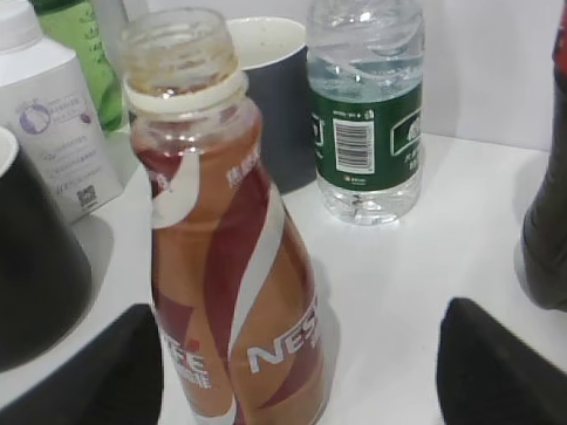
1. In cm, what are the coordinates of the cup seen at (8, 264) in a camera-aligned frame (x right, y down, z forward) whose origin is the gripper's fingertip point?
(-12.5, -1.0, 12.3)
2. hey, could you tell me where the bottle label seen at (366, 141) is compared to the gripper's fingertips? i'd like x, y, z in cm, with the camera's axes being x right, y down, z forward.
(3.1, -6.9, 16.6)
